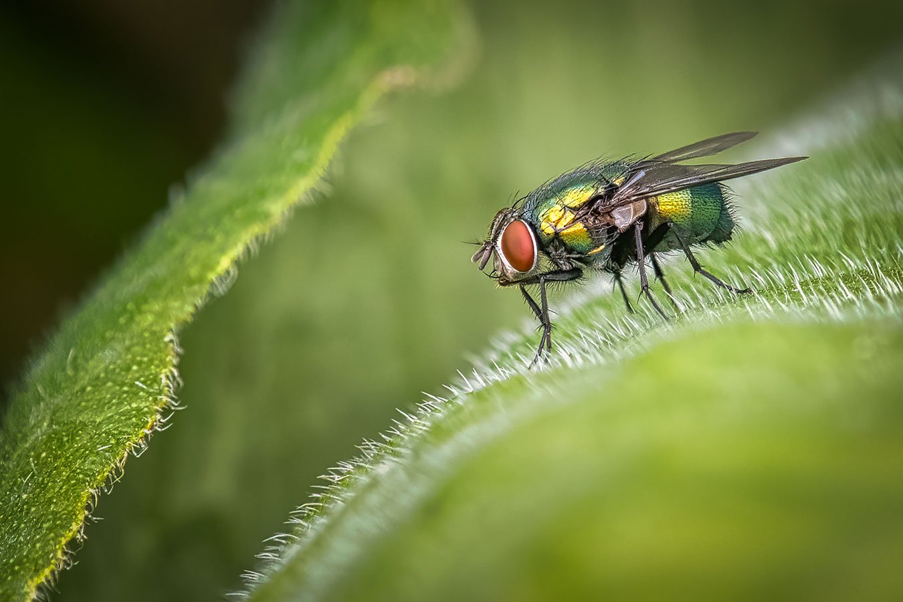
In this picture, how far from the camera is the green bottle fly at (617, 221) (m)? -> 0.046
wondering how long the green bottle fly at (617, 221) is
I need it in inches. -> 0.5
